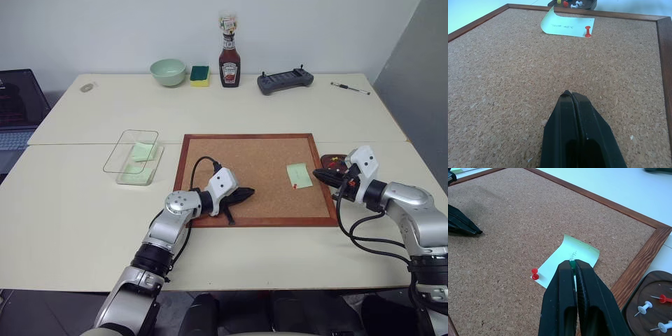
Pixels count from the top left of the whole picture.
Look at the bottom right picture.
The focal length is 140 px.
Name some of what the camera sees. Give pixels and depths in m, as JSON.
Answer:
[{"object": "red pushpin", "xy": [534, 274], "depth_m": 0.145}, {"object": "green pushpin", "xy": [571, 262], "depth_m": 0.095}, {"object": "tray", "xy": [637, 290], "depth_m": 0.140}]

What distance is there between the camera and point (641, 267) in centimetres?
15.4

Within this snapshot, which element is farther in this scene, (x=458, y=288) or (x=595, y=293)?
(x=458, y=288)

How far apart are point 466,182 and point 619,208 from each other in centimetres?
30.9

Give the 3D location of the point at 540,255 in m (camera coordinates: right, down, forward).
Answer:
(-0.021, 0.005, 0.167)

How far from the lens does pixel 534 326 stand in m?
0.119

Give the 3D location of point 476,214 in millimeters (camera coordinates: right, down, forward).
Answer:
(-130, -61, 218)

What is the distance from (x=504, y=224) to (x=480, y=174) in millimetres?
203

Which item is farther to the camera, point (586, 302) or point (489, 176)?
point (489, 176)

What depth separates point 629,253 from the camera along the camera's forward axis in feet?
0.560

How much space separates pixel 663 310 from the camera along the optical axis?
0.129 m

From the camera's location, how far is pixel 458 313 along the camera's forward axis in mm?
125

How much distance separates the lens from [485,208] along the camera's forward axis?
0.228m

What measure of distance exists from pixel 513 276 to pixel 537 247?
0.156 ft

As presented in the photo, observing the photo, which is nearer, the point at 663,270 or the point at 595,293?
the point at 595,293

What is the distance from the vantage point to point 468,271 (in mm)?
153

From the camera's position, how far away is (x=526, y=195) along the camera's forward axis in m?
0.256

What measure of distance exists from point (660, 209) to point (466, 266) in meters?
0.316
